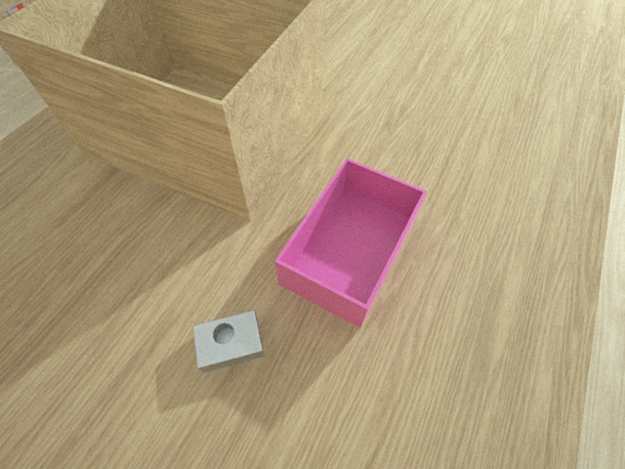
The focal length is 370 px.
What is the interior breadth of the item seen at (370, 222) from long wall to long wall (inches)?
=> 4.2
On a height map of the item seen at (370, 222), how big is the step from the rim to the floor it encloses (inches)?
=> 2.3
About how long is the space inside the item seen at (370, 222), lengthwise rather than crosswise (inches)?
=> 6.7
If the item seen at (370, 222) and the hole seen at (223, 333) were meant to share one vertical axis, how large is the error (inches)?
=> 7.5
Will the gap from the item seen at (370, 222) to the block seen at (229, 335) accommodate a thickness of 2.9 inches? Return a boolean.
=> false
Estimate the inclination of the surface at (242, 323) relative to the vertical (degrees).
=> 90
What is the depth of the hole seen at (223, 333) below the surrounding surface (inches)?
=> 0.8
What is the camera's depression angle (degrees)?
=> 58
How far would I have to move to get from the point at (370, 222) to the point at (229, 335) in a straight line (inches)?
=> 9.3
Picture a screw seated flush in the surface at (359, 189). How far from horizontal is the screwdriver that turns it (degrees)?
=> 1
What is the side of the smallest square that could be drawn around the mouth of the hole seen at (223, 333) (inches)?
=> 0.9
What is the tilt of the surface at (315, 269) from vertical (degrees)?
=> 90
